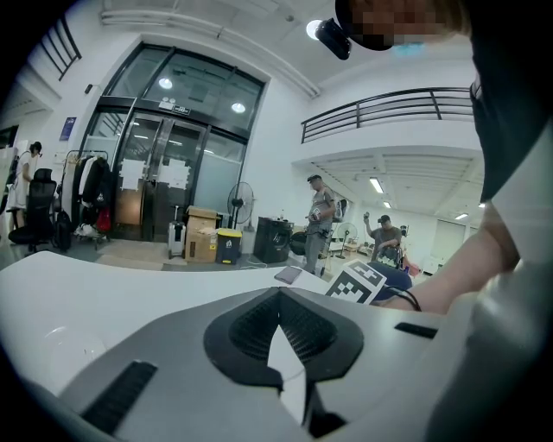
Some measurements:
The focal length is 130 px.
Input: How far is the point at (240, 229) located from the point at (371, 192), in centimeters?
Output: approx. 485.6 cm
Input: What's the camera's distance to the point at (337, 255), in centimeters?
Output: approx. 448.2 cm
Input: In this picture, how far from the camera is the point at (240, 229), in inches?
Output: approx. 106.5 in
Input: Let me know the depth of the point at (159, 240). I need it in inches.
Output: approx. 82.3 in
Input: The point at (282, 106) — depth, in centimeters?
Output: approx. 275.1 cm
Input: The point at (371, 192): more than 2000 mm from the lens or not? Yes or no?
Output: yes
